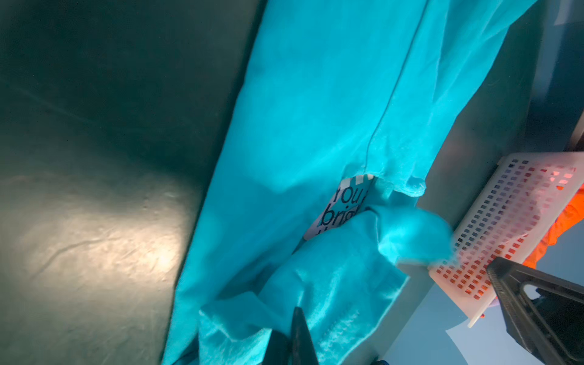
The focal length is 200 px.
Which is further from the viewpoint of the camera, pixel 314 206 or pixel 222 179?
pixel 314 206

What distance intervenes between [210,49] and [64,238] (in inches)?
3.58

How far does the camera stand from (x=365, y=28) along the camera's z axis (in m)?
0.091

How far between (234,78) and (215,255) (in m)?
0.085

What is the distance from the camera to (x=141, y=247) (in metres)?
0.099

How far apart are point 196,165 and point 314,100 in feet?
0.206

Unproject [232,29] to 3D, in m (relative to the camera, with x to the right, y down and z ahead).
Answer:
(-0.023, -0.060, 0.081)

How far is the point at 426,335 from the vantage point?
566mm

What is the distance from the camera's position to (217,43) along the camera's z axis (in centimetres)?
8.1

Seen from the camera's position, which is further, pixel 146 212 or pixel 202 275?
pixel 202 275

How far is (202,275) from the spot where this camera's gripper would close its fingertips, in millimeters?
54

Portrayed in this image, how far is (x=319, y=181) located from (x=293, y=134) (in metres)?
0.034

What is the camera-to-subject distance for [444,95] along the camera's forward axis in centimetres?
15.3

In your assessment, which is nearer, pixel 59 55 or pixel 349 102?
pixel 59 55

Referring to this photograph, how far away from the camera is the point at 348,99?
103 millimetres

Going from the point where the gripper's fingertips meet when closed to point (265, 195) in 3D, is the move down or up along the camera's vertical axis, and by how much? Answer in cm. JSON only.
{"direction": "up", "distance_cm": 4.8}

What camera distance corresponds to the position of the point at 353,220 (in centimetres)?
15.4

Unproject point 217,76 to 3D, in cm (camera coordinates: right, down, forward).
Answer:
(-3.1, -4.4, 8.6)

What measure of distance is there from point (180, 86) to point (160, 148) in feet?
0.082

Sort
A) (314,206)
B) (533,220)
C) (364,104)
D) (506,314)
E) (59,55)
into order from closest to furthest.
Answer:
(59,55) → (364,104) → (314,206) → (506,314) → (533,220)

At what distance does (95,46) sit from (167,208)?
6.1 cm

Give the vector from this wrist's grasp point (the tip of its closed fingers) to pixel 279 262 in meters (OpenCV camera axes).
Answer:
(-0.006, -0.005, 0.042)

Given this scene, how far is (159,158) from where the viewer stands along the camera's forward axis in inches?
3.44

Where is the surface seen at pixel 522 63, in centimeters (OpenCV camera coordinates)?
(29.6, -15.1, 26.1)

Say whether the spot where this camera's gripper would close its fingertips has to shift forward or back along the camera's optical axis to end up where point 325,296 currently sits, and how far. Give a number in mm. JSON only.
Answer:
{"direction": "forward", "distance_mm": 29}

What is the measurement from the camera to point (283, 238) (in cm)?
13.0

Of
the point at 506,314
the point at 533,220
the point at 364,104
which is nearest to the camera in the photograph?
the point at 364,104
